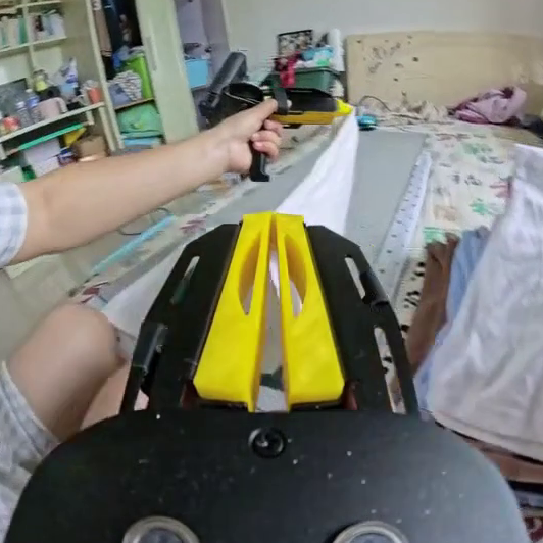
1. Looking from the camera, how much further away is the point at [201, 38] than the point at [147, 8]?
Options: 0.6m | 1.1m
1.1m
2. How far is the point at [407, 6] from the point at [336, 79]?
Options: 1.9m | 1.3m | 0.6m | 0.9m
1.3m
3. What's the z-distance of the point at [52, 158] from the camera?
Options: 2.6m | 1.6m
2.6m
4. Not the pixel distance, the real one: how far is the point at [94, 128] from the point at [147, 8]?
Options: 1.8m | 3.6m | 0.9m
1.8m
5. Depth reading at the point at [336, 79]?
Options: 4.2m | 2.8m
2.8m
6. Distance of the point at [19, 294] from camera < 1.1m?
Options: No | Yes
No
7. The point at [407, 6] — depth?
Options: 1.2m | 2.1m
2.1m
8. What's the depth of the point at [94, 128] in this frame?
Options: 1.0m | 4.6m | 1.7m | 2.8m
2.8m
